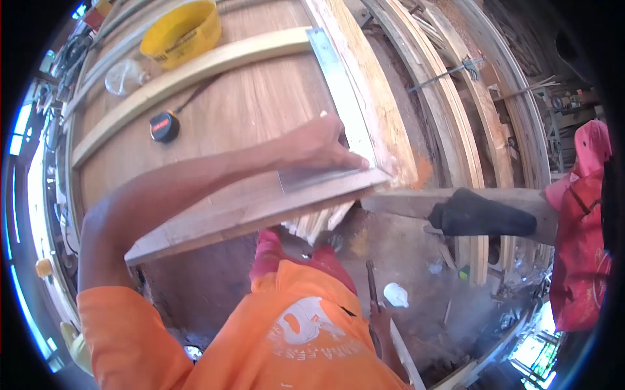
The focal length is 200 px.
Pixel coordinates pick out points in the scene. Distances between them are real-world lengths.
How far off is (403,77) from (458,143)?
2.973ft

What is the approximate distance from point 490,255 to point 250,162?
2533 mm

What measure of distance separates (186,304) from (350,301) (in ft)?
5.557

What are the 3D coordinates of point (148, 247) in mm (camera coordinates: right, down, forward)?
(-295, 72, 266)

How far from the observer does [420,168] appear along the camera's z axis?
1519mm

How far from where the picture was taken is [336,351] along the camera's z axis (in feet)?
0.756

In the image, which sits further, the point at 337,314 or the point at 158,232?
the point at 337,314

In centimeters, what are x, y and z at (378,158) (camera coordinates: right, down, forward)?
(10.6, -7.9, 30.6)

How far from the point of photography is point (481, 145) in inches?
51.94

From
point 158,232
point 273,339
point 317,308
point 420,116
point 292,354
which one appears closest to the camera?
point 292,354

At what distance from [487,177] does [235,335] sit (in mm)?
2193

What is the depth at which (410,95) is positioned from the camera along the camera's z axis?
146.7 cm

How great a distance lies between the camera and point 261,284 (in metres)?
0.444

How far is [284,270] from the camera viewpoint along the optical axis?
47.5cm

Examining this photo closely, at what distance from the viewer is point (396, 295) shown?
1426 mm

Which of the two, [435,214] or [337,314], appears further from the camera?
[435,214]

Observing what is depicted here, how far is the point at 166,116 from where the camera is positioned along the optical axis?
0.856 ft

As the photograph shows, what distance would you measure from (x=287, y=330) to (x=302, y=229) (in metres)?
0.919

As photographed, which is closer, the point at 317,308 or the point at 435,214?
the point at 317,308

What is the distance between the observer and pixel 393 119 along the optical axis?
352mm

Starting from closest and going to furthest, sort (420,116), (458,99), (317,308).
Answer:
(317,308) < (458,99) < (420,116)

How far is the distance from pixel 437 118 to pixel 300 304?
137.3cm

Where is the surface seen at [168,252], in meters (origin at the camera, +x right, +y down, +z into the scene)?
(-0.286, 0.089, 0.314)
